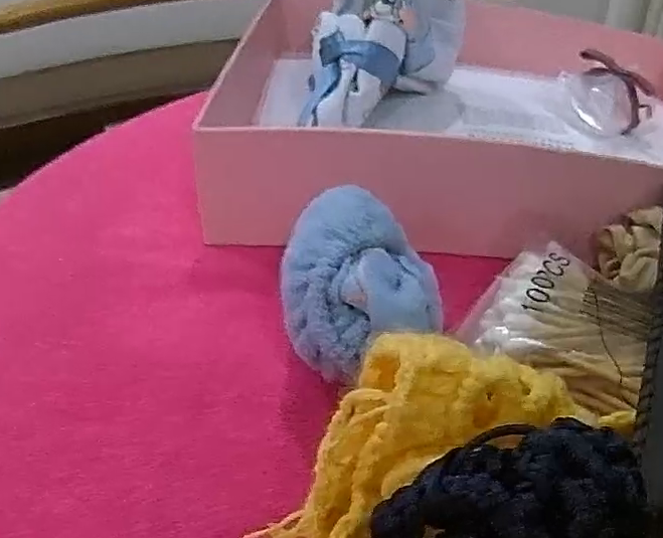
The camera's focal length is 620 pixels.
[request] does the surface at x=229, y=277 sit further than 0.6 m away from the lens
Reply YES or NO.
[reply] NO
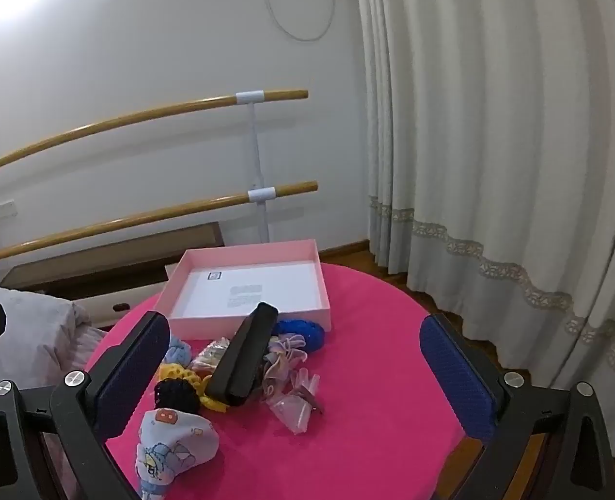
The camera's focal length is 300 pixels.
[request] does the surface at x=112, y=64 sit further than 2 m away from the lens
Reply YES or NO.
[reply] NO
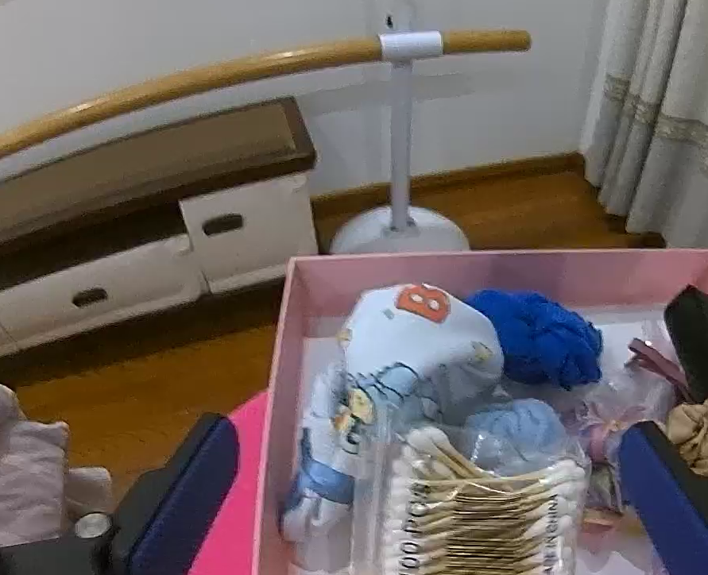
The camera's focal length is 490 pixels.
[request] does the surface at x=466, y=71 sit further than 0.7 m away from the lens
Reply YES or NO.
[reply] YES
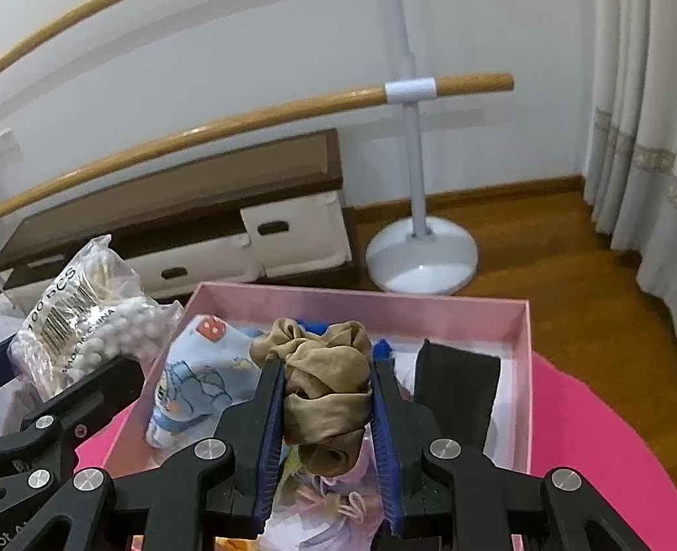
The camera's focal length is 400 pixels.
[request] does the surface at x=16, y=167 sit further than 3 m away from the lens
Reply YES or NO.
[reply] NO
